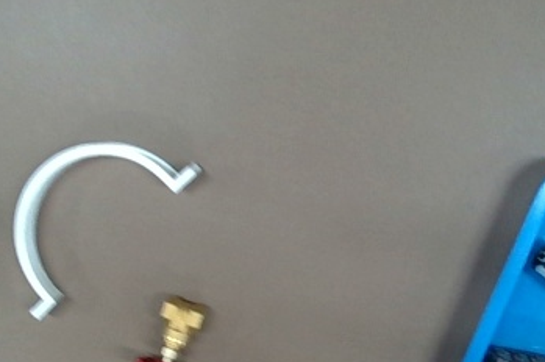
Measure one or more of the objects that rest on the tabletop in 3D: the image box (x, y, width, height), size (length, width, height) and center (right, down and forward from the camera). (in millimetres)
white curved plastic handle: [12, 142, 189, 178], [191, 99, 21], [-164, 20, 523] mm

